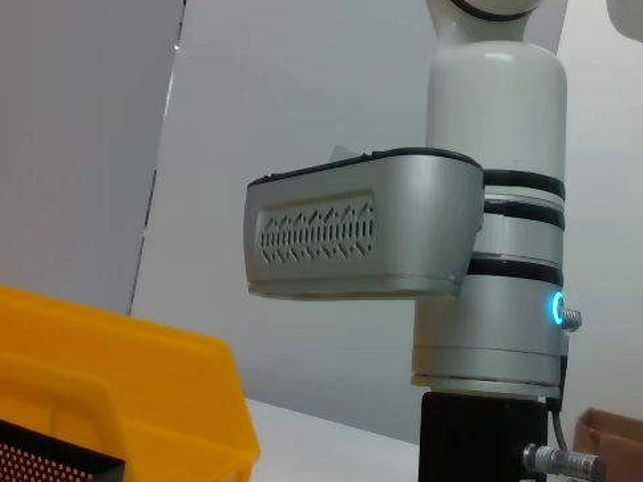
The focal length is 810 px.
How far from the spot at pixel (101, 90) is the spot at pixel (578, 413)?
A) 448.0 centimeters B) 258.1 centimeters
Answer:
B) 258.1 centimeters
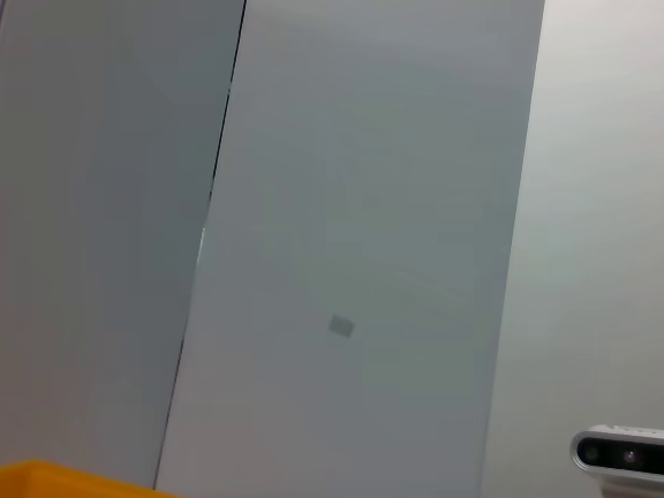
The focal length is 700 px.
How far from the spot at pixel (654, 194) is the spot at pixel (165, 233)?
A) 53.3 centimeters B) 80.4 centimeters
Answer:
B) 80.4 centimeters
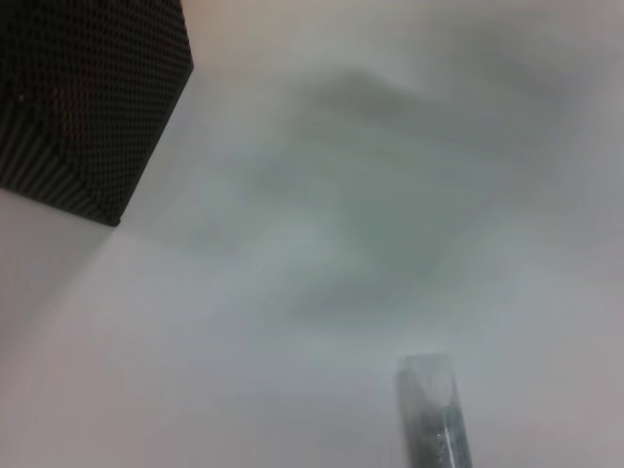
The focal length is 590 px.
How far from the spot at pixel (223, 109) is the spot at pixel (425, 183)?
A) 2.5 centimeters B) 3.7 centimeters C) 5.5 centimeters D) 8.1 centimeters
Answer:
D) 8.1 centimeters
